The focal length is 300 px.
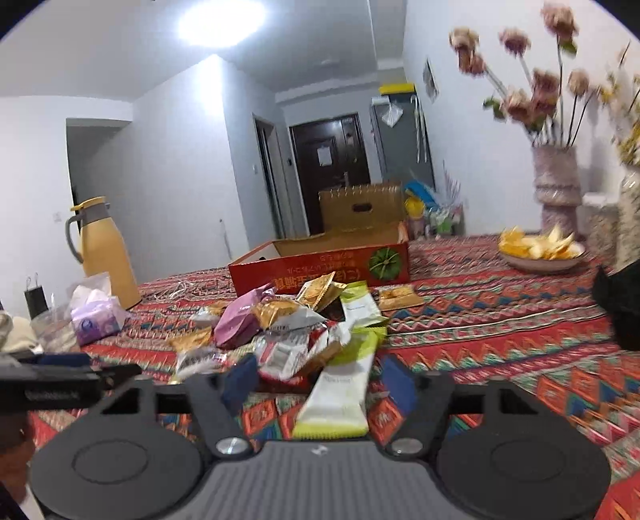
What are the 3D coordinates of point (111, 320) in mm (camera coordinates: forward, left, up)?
(489, 421, -63)

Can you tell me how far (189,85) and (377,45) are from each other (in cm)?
218.2

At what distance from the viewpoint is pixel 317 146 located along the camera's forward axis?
179.42 inches

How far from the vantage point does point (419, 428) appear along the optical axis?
0.062 m

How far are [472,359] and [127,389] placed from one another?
27.6cm

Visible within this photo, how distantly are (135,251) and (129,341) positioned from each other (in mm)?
3586

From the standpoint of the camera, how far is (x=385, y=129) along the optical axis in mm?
2782

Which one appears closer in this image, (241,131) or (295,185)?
(241,131)

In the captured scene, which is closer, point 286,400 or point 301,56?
point 286,400

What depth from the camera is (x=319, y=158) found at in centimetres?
462.9

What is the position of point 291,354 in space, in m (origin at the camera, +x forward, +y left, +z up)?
(0.283, 0.029, -0.063)

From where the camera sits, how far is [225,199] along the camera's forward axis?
2.883 m

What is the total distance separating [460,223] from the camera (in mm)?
1972

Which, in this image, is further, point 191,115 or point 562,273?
point 191,115

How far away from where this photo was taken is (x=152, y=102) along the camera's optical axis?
8.556ft

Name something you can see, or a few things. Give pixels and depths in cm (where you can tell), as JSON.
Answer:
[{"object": "black cloth", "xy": [620, 304]}, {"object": "box", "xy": [320, 266], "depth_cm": 50.6}]

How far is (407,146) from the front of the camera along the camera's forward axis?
2798mm

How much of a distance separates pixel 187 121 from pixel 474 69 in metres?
3.119
